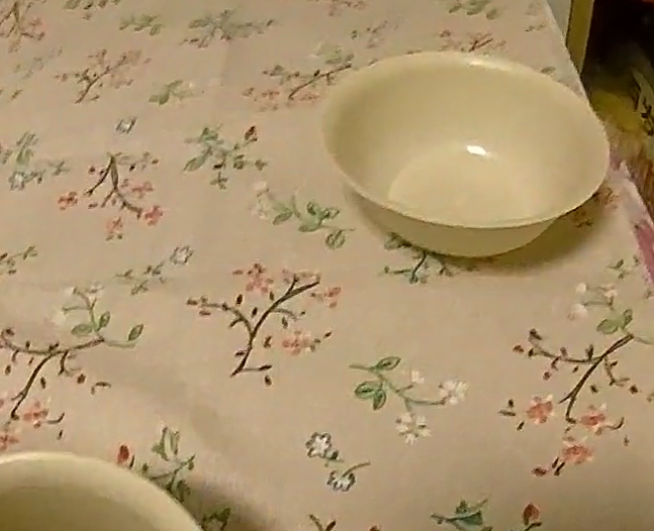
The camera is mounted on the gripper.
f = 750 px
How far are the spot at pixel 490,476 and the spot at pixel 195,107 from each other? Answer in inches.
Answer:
Approx. 9.5 in
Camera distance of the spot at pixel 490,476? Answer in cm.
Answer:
Approx. 23.9 cm
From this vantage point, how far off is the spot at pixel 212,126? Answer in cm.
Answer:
Approx. 37.0 cm
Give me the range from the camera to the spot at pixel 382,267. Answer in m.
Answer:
Approx. 0.304 m
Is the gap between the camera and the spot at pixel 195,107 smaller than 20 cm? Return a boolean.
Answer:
False
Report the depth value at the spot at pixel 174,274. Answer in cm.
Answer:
Approx. 30.4 cm
